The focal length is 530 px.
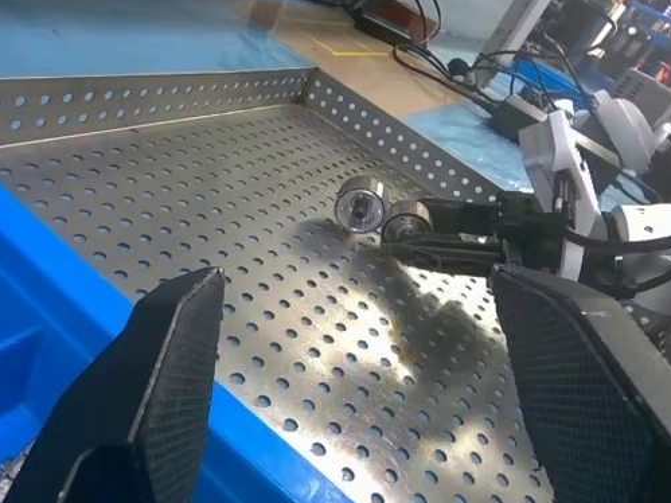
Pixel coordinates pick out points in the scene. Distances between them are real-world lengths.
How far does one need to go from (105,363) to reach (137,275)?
0.179m

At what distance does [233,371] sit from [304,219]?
148mm

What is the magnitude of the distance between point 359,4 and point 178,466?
3.733 ft

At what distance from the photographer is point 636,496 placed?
0.218 ft

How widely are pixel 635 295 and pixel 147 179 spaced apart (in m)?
0.293

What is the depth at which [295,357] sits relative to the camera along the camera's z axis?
9.74 inches

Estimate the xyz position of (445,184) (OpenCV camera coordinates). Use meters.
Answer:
(0.100, -0.062, 0.491)

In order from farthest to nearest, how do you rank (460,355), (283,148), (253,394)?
(283,148) > (460,355) > (253,394)

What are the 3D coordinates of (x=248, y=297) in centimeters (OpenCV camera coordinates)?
(-4.4, 2.3, 26.6)

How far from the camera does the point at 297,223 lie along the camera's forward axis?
342 mm

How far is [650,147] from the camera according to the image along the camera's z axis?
41.84 inches

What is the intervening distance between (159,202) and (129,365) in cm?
23.6

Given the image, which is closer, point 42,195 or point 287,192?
point 42,195

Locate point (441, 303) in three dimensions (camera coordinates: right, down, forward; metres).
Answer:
(0.067, 0.033, 0.345)

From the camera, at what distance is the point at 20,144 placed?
0.264m

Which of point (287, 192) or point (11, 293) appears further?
point (287, 192)

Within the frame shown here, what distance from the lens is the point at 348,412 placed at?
0.239m

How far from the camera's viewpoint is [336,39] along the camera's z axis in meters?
0.818

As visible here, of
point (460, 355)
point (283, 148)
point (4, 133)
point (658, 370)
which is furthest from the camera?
point (283, 148)

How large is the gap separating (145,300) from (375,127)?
447mm

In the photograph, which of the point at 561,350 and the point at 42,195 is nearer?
the point at 561,350

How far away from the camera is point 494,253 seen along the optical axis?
13.25 inches

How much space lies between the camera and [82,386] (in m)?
0.066
